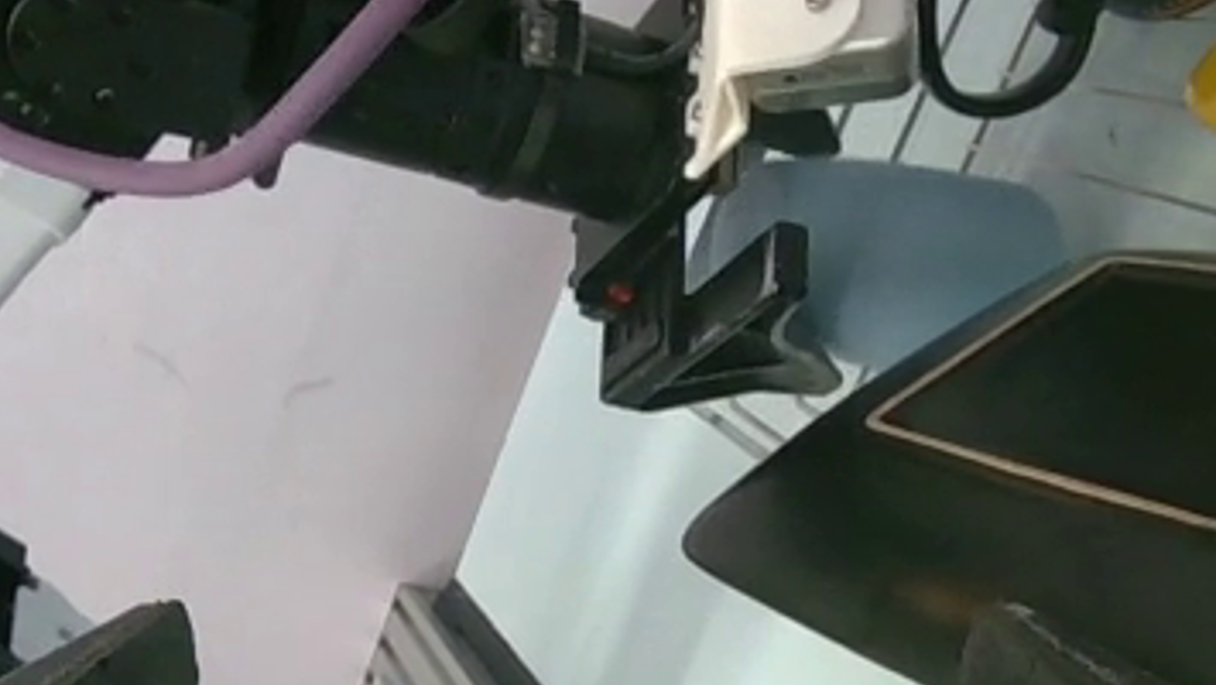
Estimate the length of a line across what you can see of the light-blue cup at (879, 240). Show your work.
Actual size ≈ 6.5 cm
Endpoints: (862, 364), (890, 167)
Apparent size = √((890 − 862)² + (364 − 167)²) = 199 px
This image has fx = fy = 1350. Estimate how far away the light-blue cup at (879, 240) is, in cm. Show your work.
Distance from the camera = focal length × actual size / apparent size = 1350 × 6.5 / 199 = 44.1 cm
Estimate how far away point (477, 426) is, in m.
0.94
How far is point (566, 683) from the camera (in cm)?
75.4
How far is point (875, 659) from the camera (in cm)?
29.8
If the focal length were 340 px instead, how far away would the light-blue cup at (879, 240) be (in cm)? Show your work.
Distance from the camera = focal length × actual size / apparent size = 340 × 6.5 / 199 = 11.1 cm
